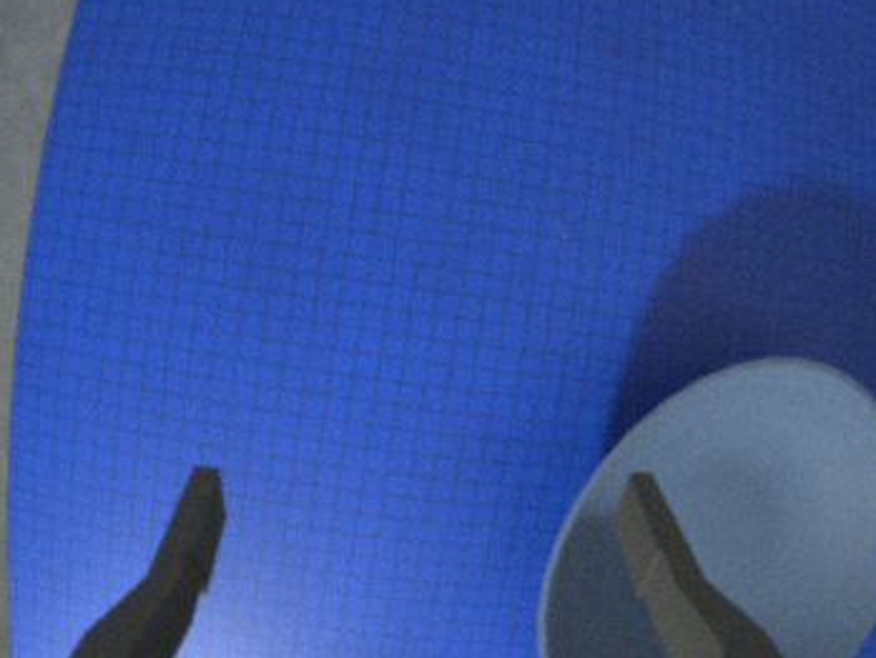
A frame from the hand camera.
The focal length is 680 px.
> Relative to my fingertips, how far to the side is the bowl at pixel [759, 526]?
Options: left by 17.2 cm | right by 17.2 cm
right by 17.2 cm
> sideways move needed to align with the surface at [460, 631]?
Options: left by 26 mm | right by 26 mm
right by 26 mm
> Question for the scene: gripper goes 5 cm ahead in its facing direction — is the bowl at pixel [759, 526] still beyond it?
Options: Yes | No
Yes
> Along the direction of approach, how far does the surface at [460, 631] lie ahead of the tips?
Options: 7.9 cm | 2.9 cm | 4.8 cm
7.9 cm
